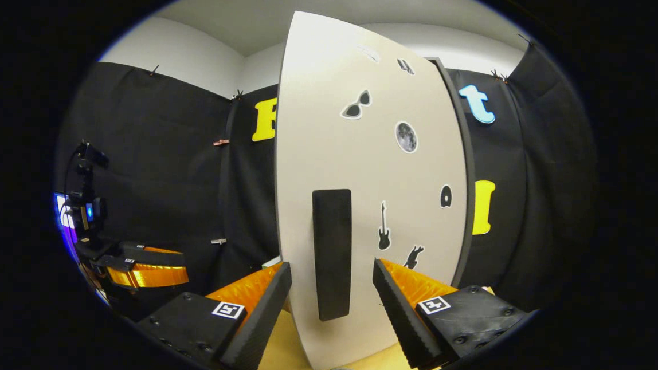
The camera's distance to the spot at (x=406, y=185) comes out to 0.21 meters.
The camera's distance to the spot at (x=397, y=274) comes out to 0.11 meters.
The camera's distance to the spot at (x=354, y=169) comes out to 0.17 meters.
The camera's distance to the spot at (x=183, y=198) comes out to 0.74 meters.
The camera's distance to the spot at (x=219, y=253) comes out to 0.87 meters.
